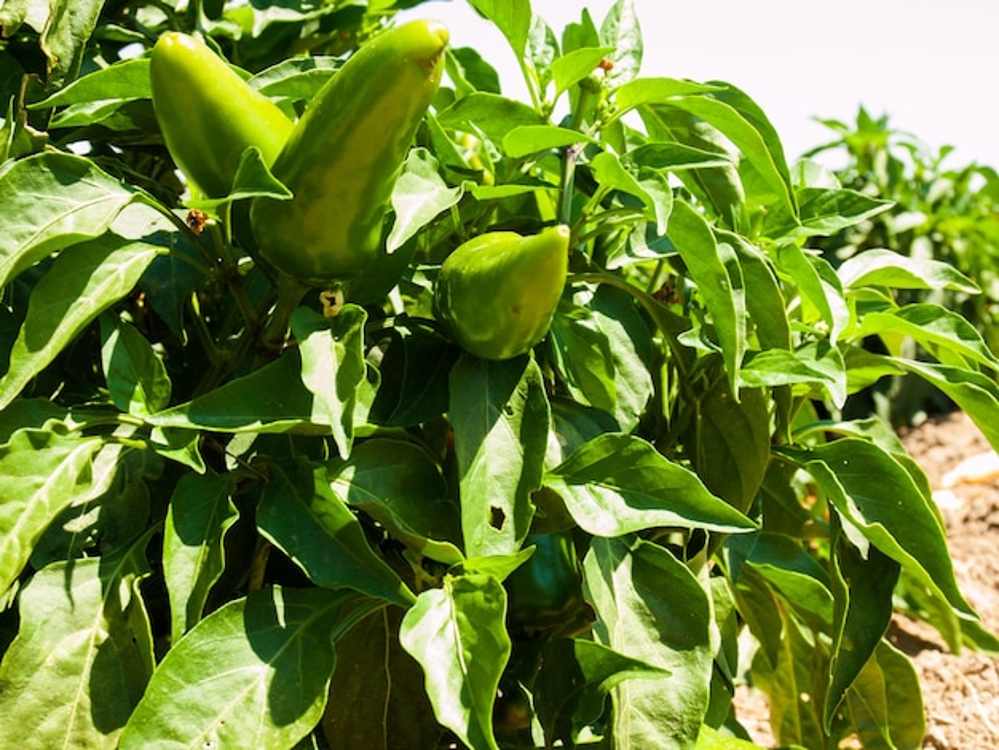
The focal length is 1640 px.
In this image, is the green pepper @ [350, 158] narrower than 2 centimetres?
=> Nope.
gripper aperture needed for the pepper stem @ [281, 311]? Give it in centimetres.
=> About 0.8 centimetres.
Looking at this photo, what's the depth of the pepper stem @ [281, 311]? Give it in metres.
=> About 0.655 metres.
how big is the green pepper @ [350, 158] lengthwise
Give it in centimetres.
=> About 10.5 centimetres.
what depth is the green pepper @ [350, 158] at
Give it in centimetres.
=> About 60.1 centimetres.
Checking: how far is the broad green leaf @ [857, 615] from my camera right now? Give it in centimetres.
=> About 70.0 centimetres.
